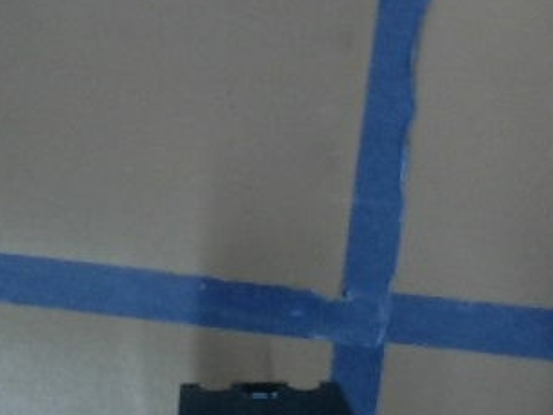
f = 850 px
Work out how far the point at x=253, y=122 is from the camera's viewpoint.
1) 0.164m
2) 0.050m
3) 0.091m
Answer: 1
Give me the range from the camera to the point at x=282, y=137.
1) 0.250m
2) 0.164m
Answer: 2
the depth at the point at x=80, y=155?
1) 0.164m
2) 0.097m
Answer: 1
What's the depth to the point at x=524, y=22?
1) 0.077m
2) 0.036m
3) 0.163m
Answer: 3
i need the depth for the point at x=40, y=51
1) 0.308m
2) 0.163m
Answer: 2
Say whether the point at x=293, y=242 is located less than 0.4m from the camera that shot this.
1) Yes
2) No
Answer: 1
